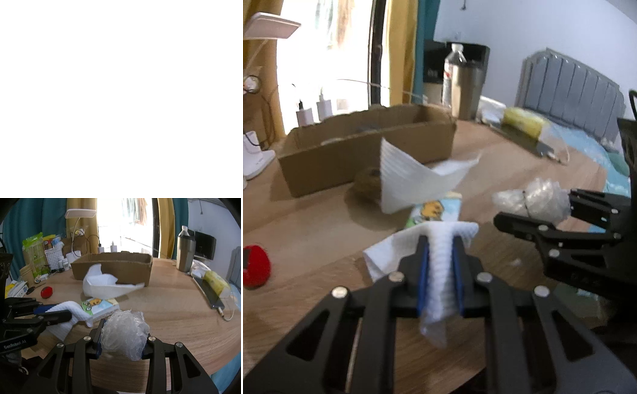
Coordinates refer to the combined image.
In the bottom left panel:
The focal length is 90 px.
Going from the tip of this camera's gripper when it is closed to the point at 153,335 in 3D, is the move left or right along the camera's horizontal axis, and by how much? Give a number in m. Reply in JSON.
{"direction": "right", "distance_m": 0.056}

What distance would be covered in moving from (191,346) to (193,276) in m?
0.30

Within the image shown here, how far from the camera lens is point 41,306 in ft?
0.34

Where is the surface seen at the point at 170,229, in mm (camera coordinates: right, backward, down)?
(575, -712, -753)

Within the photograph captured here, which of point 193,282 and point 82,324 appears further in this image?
point 193,282

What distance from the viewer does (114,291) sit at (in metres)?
0.17

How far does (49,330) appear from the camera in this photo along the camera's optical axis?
0.352 feet

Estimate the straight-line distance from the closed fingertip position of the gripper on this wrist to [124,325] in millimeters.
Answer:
58

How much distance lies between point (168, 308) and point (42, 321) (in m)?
0.23

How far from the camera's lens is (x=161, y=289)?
0.24 metres

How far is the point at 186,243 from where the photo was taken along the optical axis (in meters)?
0.25

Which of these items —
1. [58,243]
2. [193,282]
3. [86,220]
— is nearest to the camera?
[193,282]

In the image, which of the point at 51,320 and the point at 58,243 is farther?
the point at 58,243

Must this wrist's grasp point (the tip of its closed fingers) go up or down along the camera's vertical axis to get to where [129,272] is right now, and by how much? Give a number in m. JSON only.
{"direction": "up", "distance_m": 0.098}

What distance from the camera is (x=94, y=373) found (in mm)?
93

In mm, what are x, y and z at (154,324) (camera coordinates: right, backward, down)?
(65, -156, 50)

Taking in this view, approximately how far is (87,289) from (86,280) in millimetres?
18

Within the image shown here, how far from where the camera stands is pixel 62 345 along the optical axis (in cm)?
6.4

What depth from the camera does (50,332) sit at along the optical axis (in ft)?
0.36

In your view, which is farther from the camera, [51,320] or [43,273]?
[43,273]

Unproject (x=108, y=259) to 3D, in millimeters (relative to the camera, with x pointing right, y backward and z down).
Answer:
(-42, -351, -150)

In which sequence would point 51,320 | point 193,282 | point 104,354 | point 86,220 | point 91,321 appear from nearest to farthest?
point 51,320 → point 104,354 → point 91,321 → point 193,282 → point 86,220

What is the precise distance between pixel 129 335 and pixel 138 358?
2.2cm

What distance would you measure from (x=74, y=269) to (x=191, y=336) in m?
0.36

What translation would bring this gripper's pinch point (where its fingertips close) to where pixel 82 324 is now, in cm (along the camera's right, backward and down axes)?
(-7.2, -3.4, 1.7)

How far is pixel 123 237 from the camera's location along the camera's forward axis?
1.68m

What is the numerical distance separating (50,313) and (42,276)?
1.359 feet
